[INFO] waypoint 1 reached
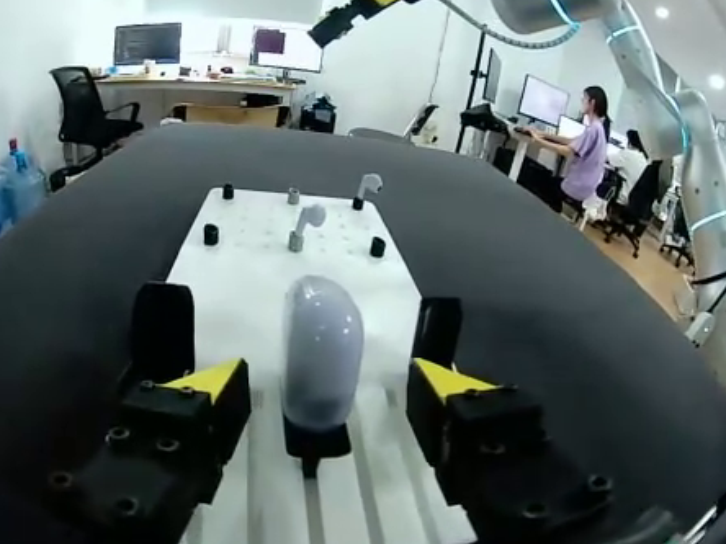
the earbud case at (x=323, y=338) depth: 3.9 inches
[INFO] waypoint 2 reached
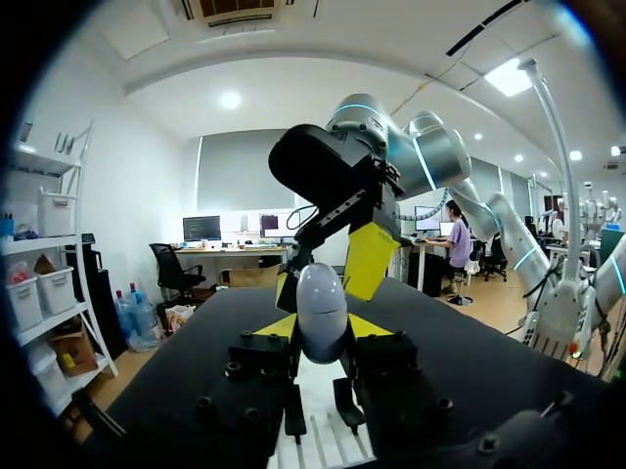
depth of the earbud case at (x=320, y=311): 3.6 inches
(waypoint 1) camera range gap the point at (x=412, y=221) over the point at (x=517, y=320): 4.2 inches
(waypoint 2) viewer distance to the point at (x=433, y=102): 70.7 inches
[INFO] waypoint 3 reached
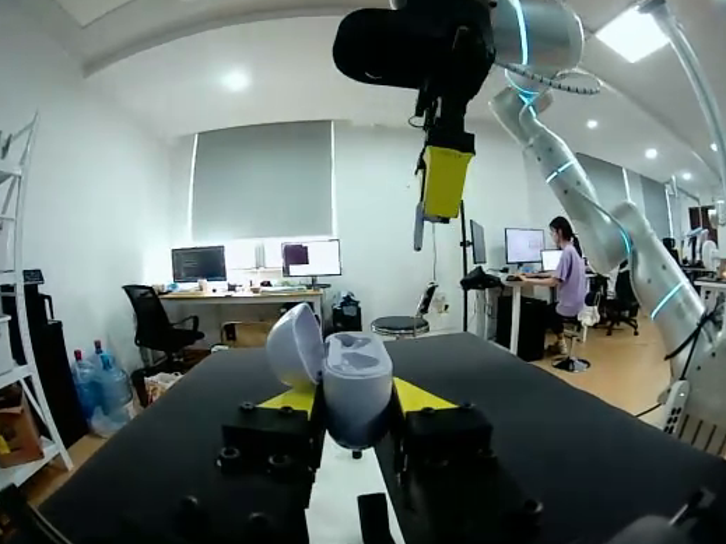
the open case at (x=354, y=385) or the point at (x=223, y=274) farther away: the point at (x=223, y=274)
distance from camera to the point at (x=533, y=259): 101.9 inches
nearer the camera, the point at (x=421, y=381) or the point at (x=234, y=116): the point at (x=421, y=381)
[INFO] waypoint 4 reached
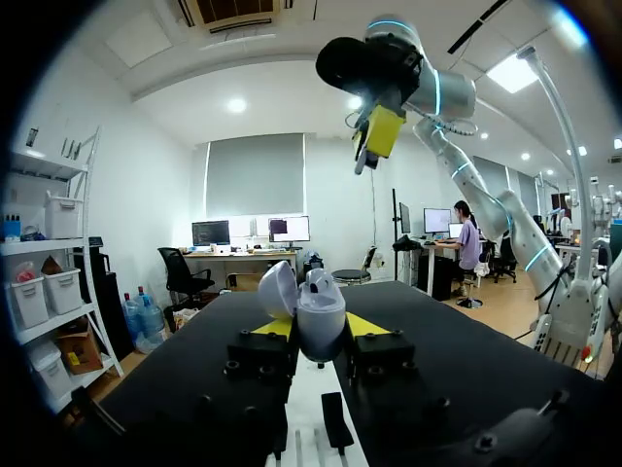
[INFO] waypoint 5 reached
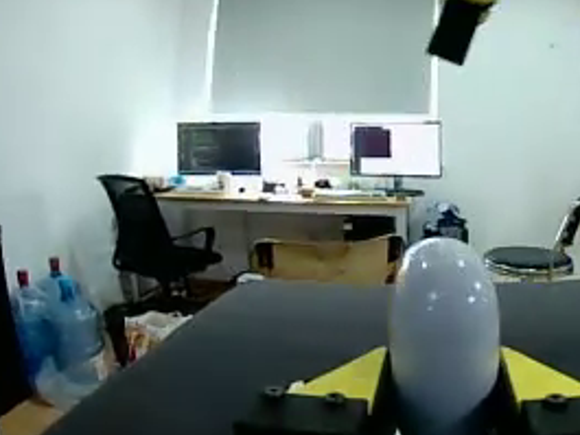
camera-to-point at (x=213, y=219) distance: 111.8 inches
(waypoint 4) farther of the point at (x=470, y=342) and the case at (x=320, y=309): the point at (x=470, y=342)
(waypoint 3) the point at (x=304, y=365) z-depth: 3.4 inches
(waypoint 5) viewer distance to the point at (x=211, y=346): 20.1 inches
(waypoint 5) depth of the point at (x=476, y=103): 97.7 inches
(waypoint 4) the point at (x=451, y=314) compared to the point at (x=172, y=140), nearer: the point at (x=451, y=314)
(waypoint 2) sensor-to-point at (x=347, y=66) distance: 56.3 inches
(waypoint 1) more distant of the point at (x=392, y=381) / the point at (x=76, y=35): the point at (x=76, y=35)
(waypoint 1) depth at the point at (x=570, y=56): 88.8 inches
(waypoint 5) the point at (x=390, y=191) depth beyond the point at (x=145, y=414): 79.9 inches
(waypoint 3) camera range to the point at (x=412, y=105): 97.6 inches
